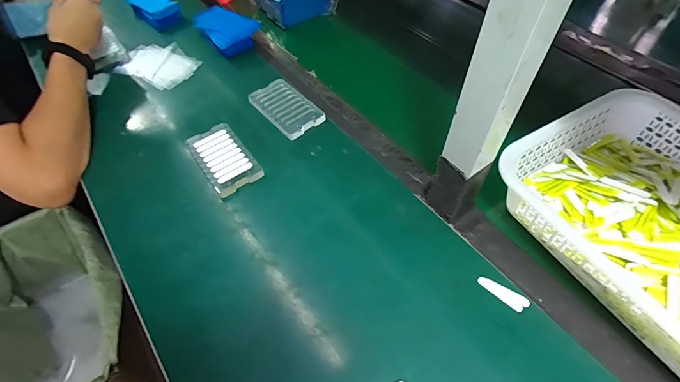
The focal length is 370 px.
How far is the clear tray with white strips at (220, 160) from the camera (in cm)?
53.4
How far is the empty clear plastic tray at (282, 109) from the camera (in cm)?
59.3
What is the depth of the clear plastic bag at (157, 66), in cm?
68.1
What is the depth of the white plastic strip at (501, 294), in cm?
40.4
